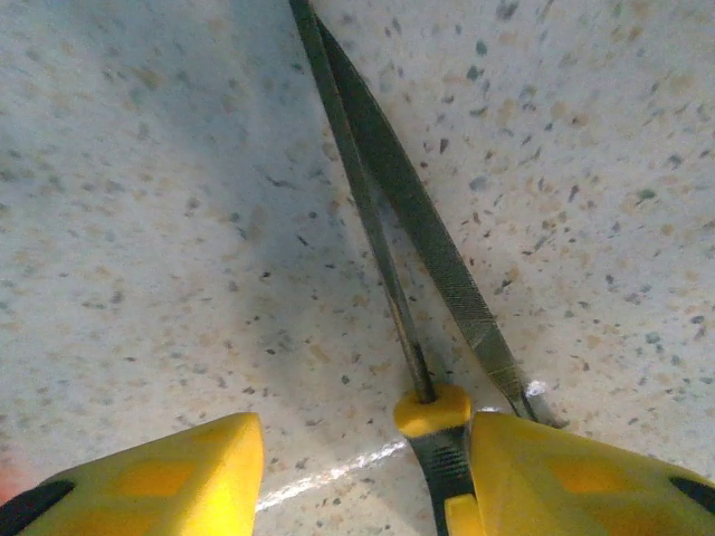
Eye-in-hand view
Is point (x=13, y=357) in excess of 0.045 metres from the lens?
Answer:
Yes.
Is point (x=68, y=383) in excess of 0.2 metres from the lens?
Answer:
No.
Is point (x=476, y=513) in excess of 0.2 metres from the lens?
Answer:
No.
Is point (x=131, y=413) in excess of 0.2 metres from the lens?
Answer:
No.
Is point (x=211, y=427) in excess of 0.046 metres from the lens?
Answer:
Yes.
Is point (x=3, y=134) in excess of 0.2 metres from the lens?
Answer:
No.
